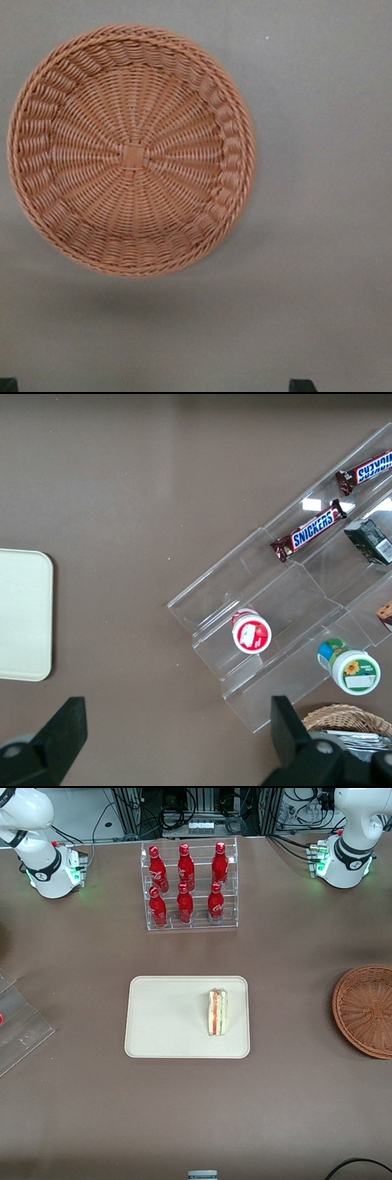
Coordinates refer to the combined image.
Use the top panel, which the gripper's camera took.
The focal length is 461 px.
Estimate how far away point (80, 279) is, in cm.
63.3
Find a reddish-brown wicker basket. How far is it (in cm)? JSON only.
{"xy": [132, 150], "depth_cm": 57.5}
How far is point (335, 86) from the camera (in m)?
0.568
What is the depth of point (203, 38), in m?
0.554
